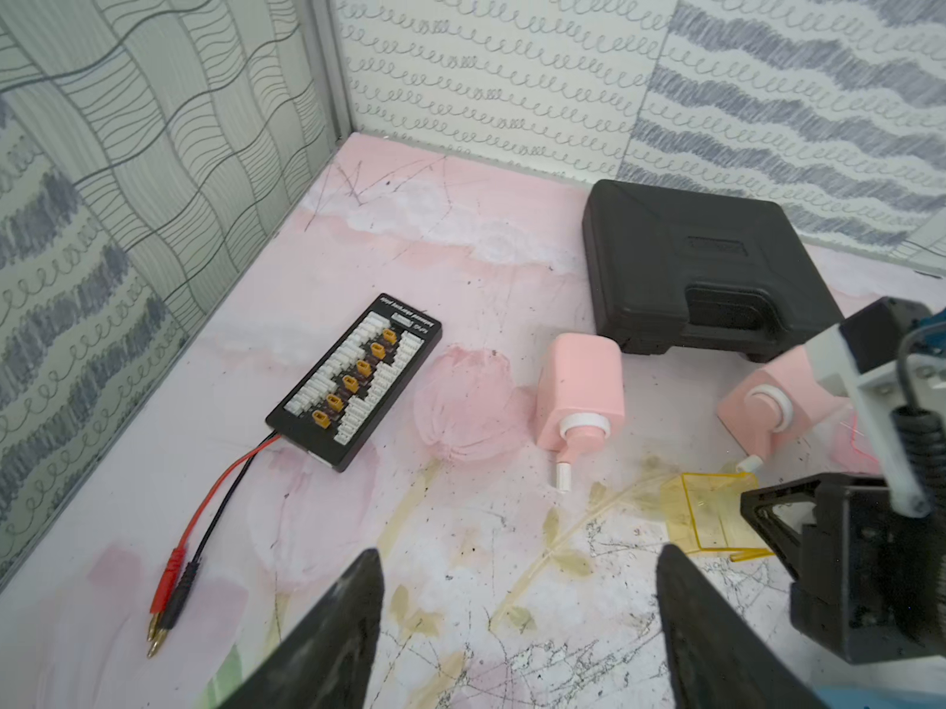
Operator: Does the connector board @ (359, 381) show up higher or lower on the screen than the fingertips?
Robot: higher
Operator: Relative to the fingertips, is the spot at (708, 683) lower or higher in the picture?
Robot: lower
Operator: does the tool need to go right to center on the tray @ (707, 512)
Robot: yes
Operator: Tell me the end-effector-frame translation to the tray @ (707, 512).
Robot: right 6.0 inches, down 6.8 inches and forward 6.6 inches
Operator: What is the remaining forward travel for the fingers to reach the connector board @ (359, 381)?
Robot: 8.4 inches
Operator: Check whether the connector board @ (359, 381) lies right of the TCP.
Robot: no
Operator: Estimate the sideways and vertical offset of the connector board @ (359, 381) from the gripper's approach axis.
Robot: left 5.1 inches and down 3.3 inches
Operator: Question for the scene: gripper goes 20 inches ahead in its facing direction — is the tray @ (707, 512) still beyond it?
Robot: no
